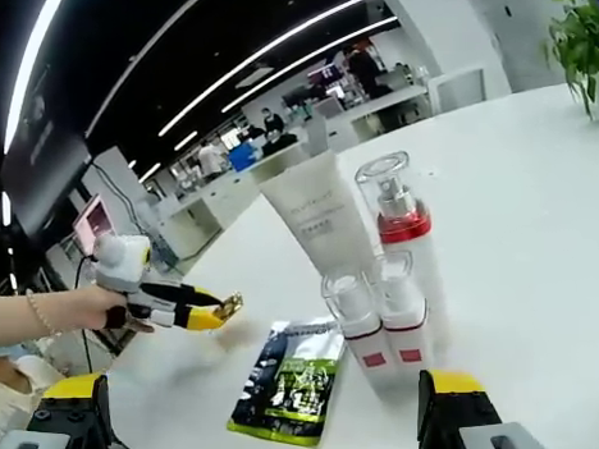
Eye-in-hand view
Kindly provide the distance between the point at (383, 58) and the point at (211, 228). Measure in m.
Around 4.716 m.

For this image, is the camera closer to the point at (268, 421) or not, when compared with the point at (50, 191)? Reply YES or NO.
YES.

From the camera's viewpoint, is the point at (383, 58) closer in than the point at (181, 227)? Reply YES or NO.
NO.

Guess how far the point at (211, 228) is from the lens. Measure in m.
Around 4.130 m.

